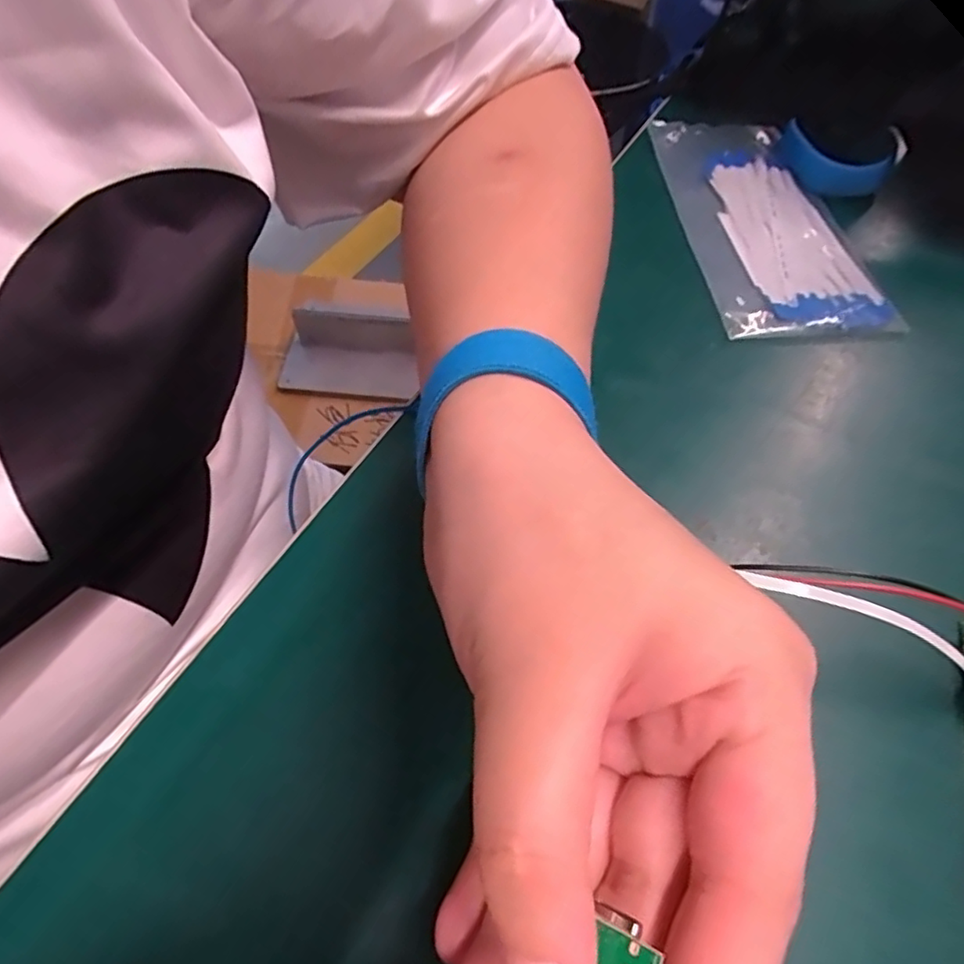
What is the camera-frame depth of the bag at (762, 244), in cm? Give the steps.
Opposite edges: (650, 124), (905, 332)
Real size across the line of sight ≈ 16.2 cm
Size in the image = √((905 − 650)² + (332 − 124)²) = 329 px
Focal length ≈ 620 px
Depth = focal length × real size / size in the image = 620 × 16.2 / 329 = 30.5 cm
